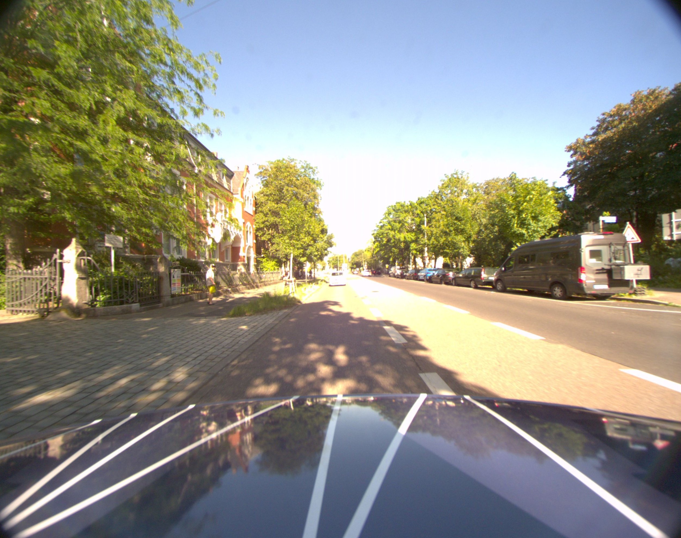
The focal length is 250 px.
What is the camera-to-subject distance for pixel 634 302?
30.4 ft

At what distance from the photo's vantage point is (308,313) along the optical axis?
945 cm

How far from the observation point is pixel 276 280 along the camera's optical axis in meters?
26.7

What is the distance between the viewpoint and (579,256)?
31.3 ft

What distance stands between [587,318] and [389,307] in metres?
5.67

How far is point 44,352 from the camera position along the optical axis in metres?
4.84

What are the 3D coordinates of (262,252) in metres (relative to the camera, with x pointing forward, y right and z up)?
(38.76, -12.34, 2.63)

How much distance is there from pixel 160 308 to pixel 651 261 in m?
23.1

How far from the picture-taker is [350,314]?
28.6 feet

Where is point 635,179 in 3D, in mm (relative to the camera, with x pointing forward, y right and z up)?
(22996, 27374, 8253)

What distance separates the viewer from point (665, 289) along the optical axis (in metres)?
10.6

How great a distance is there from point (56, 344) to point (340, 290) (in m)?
15.3

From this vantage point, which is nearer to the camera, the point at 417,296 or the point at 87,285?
the point at 87,285

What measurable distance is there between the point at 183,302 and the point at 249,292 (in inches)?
257

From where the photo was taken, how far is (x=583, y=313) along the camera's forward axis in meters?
7.30

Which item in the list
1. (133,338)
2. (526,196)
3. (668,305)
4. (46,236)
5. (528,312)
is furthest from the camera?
(526,196)

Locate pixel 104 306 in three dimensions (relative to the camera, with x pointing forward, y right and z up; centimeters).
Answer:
(775, -746, -117)

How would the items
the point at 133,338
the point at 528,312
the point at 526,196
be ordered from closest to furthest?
the point at 133,338 → the point at 528,312 → the point at 526,196

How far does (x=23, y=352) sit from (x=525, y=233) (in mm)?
21454

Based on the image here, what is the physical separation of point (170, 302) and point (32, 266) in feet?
19.4

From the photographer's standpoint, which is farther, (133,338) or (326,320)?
(326,320)

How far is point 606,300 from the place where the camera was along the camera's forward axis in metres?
9.68

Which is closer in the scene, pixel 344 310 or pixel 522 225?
pixel 344 310
